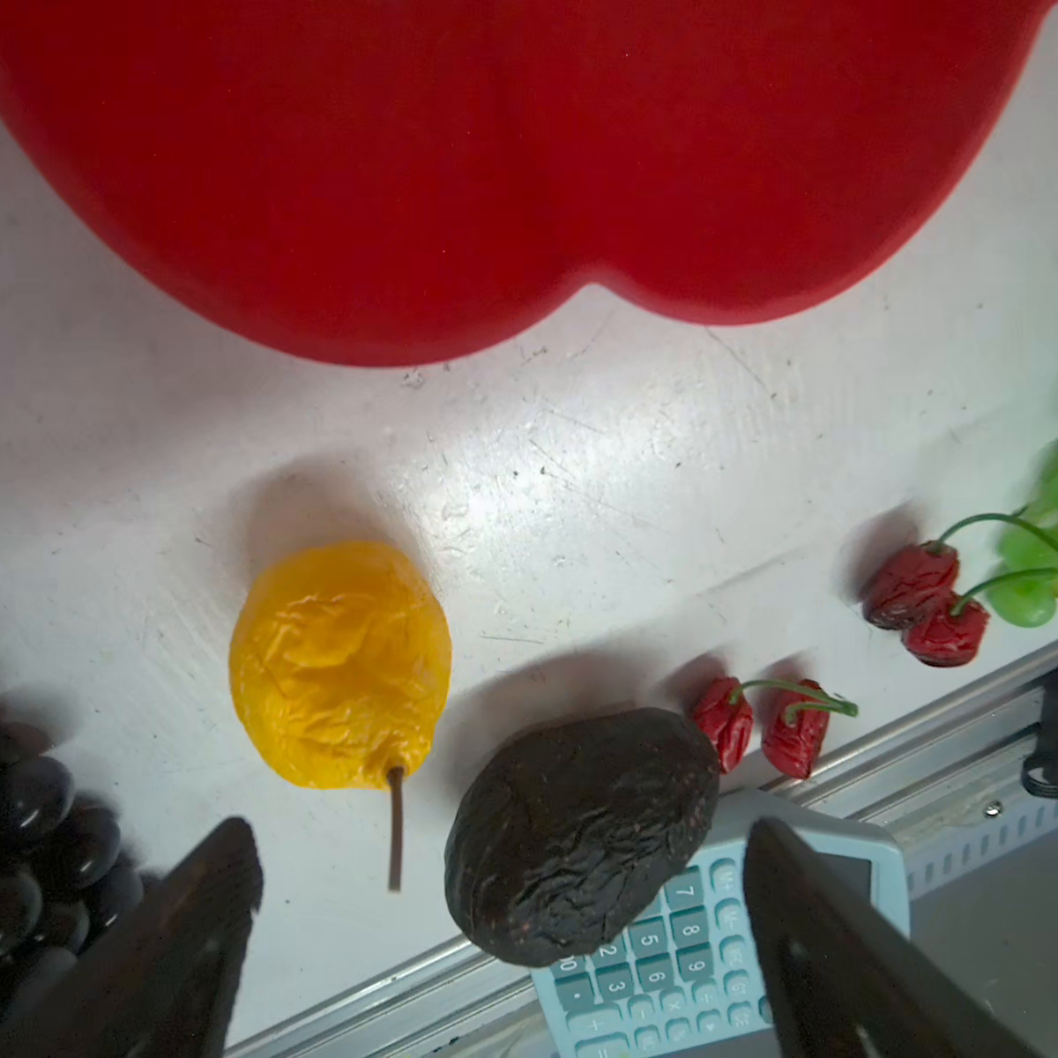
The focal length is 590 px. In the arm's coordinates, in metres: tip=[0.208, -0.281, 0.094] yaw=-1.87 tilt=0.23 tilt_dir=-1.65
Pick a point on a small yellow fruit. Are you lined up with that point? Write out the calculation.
Small yellow fruit: pixel (339, 644)
Where the gripper would land: (447, 676)
Offset right in the image ≈ -0.023 m
Offset up in the image ≈ 0.011 m
Image right, in the arm's axes = (cos(yaw), sin(yaw)) = (cos(-1.87), sin(-1.87)) = (-0.295, -0.956)
Image up, in the arm's axes = (-sin(yaw), cos(yaw)) = (0.956, -0.295)
Move = offset right × image right + offset up × image up = -0.023 × (-0.295, -0.956) + 0.011 × (0.956, -0.295) = (0.017, 0.019) m
Goal = tip + move = (0.208, -0.281) + (0.017, 0.019) = (0.225, -0.262) m
Distance to move = √(0.017² + 0.019²) = 0.025 m
Lined up (within 0.02 m)? 0.025 ≥ 0.02, so no
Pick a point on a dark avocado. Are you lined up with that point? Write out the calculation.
Dark avocado: pixel (585, 809)
Where the gripper would land: (447, 676)
Offset right in the image ≈ 0.038 m
Offset up in the image ≈ -0.052 m
Image right, in the arm's axes = (cos(yaw), sin(yaw)) = (cos(-1.87), sin(-1.87)) = (-0.295, -0.956)
Image up, in the arm's axes = (-sin(yaw), cos(yaw)) = (0.956, -0.295)
Move = offset right × image right + offset up × image up = 0.038 × (-0.295, -0.956) + (-0.052) × (0.956, -0.295) = (-0.061, -0.021) m
Goal = tip + move = (0.208, -0.281) + (-0.061, -0.021) = (0.147, -0.302) m
Distance to move = √((-0.061)² + (-0.021)²) = 0.065 m
Lined up (within 0.02 m)? 0.065 ≥ 0.02, so no
